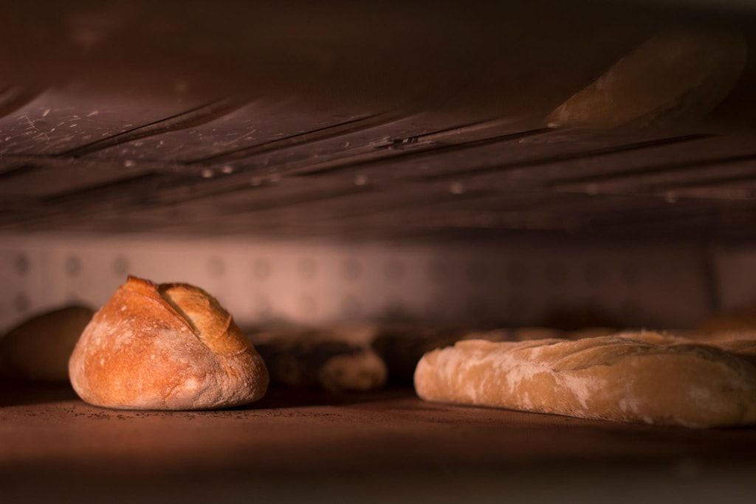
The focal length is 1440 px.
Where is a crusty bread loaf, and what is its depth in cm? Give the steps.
Pixel: (165, 352)
Opposite edges: (76, 344), (262, 361)
Size in pixels = sqrt((262 - 76)^2 + (361 - 344)^2) = 187 px
Physical size ≈ 17.0 cm
Depth = focal length * physical size / size in pixels = 1440 * 17.0 / 187 = 130.9 cm
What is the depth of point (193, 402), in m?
1.289
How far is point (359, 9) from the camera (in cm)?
92.0
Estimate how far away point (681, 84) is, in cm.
103.6
